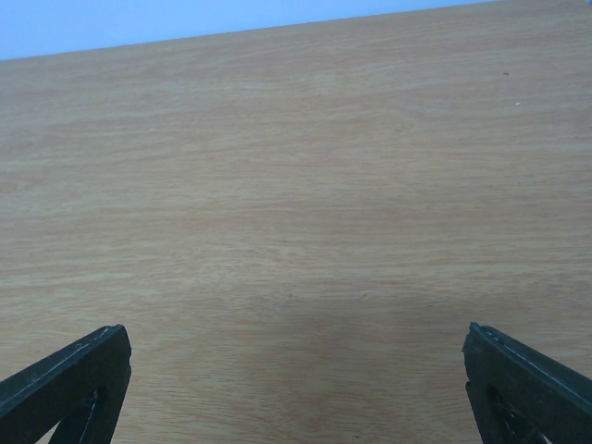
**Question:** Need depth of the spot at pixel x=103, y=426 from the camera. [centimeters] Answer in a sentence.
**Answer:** Measured from the camera, the spot at pixel x=103, y=426 is 8.4 cm away.

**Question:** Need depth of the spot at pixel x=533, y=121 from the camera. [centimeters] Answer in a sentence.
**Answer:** Measured from the camera, the spot at pixel x=533, y=121 is 24.0 cm away.

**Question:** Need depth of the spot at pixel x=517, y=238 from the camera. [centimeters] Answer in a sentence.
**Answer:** Measured from the camera, the spot at pixel x=517, y=238 is 18.4 cm away.

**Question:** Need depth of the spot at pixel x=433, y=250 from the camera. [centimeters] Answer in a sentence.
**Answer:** Measured from the camera, the spot at pixel x=433, y=250 is 18.6 cm away.

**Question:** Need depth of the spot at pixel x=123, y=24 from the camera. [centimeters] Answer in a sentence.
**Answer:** Measured from the camera, the spot at pixel x=123, y=24 is 39.7 cm away.

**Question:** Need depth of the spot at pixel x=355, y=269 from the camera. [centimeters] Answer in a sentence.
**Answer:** Measured from the camera, the spot at pixel x=355, y=269 is 18.4 cm away.

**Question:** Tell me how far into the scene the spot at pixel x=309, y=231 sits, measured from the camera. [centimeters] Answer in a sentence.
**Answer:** From the look of it, the spot at pixel x=309, y=231 is 20.3 cm from the camera.

